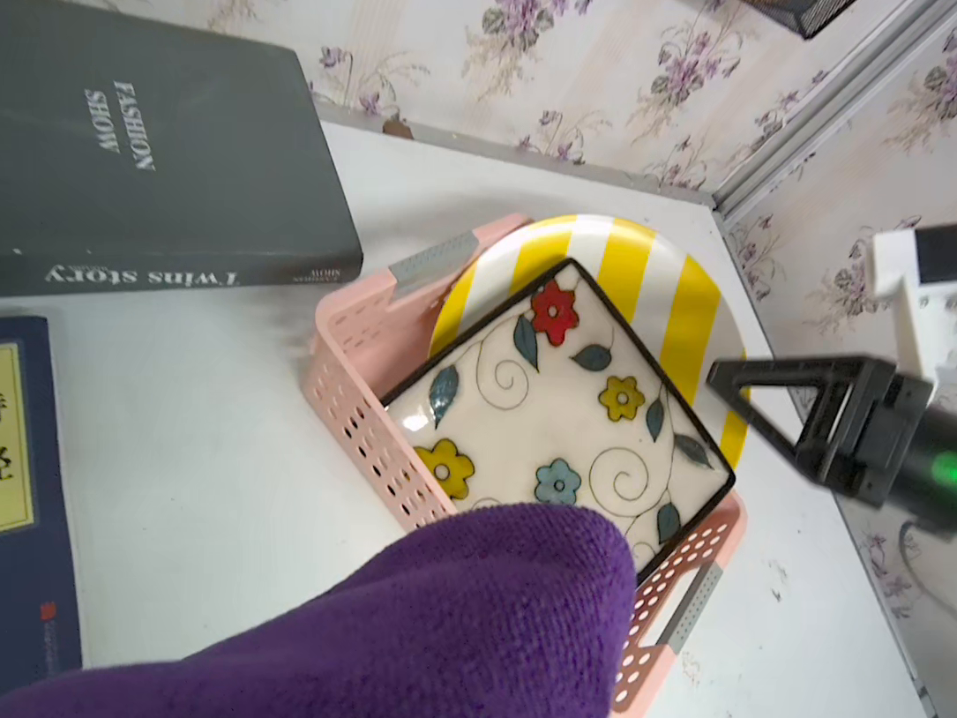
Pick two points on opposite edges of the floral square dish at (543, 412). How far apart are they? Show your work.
Real size ≈ 21.1 cm
Edge pixels: (472, 326), (656, 564)
Size in the image = sqrt((656 - 472)^2 + (564 - 326)^2) = 301 px
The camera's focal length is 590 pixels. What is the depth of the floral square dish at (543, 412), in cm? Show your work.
Distance = focal length * real size / size in the image = 590 * 21.1 / 301 = 41.4 cm
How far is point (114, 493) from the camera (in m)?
0.32
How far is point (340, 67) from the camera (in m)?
0.51
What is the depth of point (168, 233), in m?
0.35
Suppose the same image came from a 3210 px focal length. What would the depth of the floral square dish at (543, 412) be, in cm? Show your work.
Distance = focal length * real size / size in the image = 3210 * 21.1 / 301 = 225.0 cm
